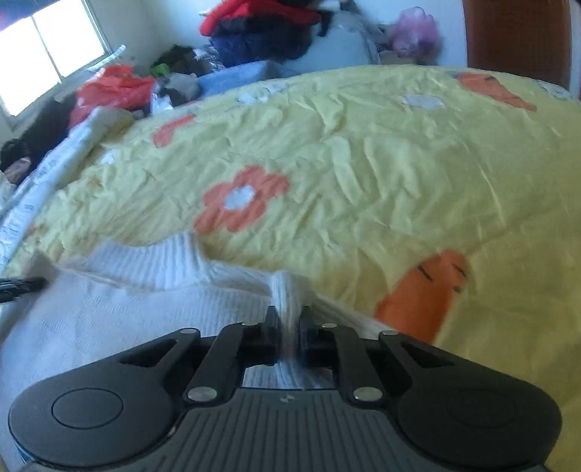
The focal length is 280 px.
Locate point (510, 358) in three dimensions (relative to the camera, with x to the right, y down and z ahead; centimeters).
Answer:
(12.3, 6.7, 10.9)

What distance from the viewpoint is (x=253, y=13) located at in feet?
3.607

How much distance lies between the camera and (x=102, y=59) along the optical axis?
1.621 m

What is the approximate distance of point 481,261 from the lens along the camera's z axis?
0.509 feet

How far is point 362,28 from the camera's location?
124.3cm

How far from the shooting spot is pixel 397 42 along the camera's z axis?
1.317 m

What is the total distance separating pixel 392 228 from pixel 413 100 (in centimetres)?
23.4

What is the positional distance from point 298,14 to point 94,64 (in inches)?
66.17

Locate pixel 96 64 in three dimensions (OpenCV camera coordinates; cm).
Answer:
(-151.5, -137.5, 150.3)

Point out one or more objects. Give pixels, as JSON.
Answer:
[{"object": "bright window", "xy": [44, 50]}]

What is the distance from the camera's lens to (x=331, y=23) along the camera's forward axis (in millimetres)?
1258

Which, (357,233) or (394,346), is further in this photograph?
(357,233)

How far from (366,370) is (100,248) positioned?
31.0 centimetres

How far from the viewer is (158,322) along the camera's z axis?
0.162m

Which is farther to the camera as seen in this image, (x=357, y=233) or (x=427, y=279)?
(x=357, y=233)

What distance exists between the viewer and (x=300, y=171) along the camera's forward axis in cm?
27.7

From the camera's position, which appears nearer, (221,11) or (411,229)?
(411,229)

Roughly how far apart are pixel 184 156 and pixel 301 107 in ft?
0.602
